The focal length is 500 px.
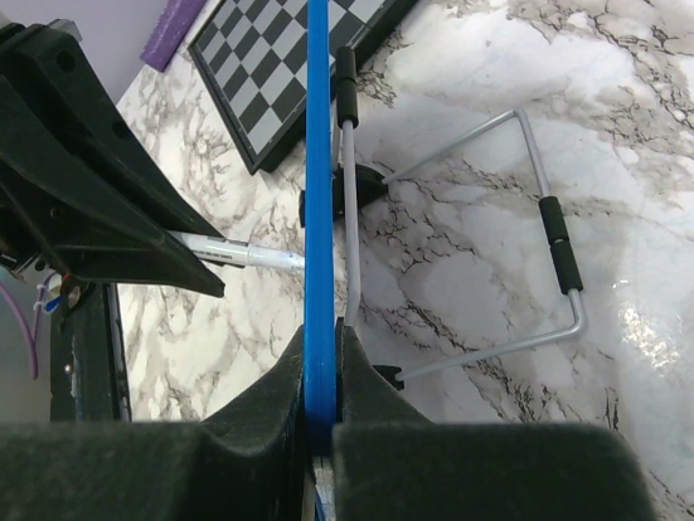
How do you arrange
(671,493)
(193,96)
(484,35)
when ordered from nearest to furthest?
(671,493) → (484,35) → (193,96)

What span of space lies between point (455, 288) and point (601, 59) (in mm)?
156

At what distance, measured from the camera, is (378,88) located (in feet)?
1.324

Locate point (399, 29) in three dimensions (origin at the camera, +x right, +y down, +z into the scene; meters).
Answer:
(0.044, -0.191, 0.411)

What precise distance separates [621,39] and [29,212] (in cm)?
31.7

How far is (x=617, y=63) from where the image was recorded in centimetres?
27.6

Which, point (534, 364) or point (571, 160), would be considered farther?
point (571, 160)

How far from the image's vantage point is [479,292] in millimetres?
282

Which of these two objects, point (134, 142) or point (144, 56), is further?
point (144, 56)

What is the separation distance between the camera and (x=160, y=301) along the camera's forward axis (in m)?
0.519

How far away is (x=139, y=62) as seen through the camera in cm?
83.4

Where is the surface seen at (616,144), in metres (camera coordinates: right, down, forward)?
(0.143, -0.062, 0.260)

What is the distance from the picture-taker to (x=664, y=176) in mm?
240

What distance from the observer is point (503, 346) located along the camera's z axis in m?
0.260

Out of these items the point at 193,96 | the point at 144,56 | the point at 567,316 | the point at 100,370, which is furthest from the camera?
the point at 144,56

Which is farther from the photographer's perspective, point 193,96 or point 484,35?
point 193,96

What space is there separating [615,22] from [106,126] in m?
0.281

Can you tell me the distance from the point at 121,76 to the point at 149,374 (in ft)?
1.912

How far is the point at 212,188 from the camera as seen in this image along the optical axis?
0.527 metres

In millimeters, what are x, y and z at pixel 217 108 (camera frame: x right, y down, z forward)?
(-139, -163, 534)

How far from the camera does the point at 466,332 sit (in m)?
0.279

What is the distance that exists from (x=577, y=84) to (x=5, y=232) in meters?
0.310

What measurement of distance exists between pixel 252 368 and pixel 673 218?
0.974ft
